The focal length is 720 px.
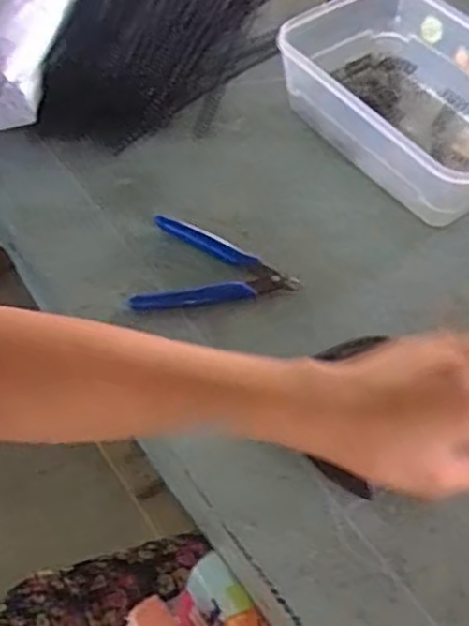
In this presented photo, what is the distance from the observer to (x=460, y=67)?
2.190ft

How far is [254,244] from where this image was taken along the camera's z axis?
59.0 cm

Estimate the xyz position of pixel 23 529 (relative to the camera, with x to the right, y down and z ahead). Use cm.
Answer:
(-41.8, 43.0, 145.4)

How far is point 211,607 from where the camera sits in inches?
19.54

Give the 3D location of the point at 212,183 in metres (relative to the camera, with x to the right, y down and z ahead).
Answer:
(-0.019, -0.112, 0.629)

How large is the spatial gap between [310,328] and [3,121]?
36.0 centimetres

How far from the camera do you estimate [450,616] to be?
41.1 cm

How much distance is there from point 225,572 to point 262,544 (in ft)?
0.241

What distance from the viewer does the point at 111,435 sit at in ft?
1.240

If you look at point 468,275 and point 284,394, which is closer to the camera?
point 284,394

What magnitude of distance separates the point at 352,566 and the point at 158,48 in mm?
528

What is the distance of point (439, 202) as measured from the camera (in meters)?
0.573

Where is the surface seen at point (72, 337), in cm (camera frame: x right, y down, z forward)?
(-8.1, 1.3, 36.7)

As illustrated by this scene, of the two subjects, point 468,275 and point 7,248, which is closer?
point 468,275

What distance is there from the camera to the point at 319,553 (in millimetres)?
435

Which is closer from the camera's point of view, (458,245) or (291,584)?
(291,584)

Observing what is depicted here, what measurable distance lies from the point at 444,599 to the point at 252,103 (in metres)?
0.479

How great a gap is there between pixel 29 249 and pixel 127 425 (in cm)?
30.7

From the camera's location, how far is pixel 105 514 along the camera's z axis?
1.471 metres

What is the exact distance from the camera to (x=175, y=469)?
484 millimetres

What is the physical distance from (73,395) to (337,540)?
0.189 m

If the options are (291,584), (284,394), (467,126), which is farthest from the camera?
(467,126)

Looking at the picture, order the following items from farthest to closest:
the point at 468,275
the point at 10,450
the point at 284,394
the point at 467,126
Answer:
1. the point at 10,450
2. the point at 467,126
3. the point at 468,275
4. the point at 284,394
